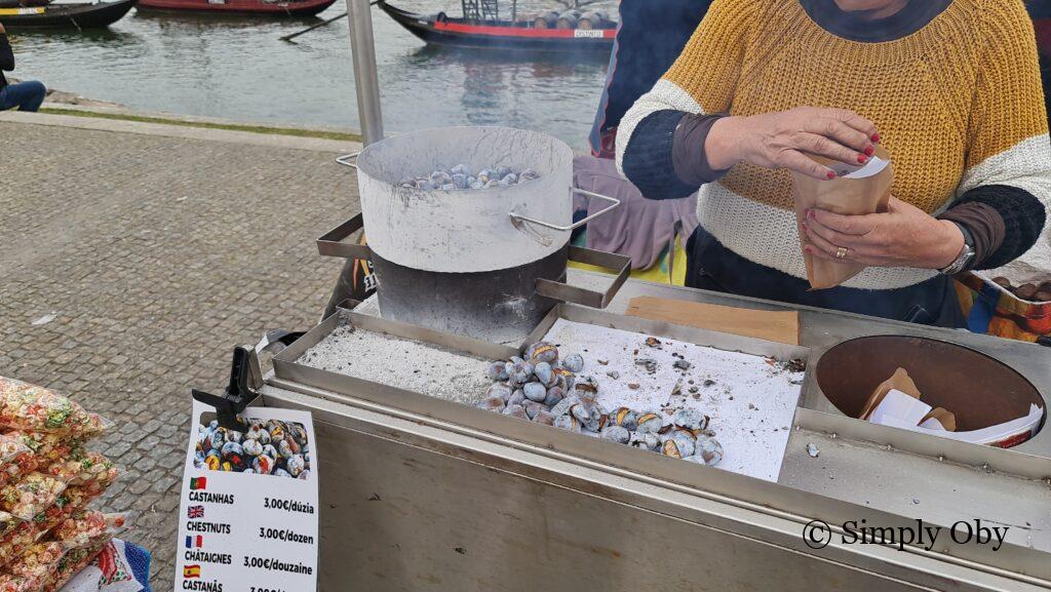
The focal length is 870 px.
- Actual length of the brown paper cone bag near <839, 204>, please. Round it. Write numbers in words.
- twenty-two centimetres
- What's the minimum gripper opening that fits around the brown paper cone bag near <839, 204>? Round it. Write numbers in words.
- thirteen centimetres
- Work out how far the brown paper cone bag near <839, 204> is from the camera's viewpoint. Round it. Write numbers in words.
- one hundred twenty-two centimetres
